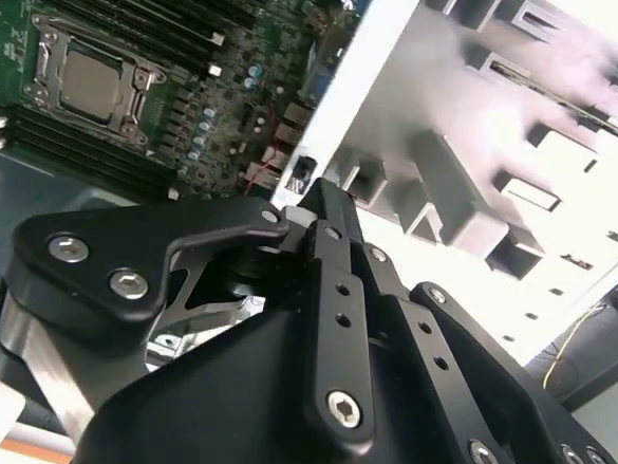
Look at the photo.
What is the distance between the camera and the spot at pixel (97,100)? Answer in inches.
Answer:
12.7
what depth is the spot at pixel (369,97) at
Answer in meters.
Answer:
0.341
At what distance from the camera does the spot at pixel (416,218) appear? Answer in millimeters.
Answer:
355
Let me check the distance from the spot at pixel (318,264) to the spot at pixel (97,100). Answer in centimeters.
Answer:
30.1
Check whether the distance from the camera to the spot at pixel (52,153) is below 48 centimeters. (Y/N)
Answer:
Y.
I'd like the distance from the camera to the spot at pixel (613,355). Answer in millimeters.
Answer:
1644
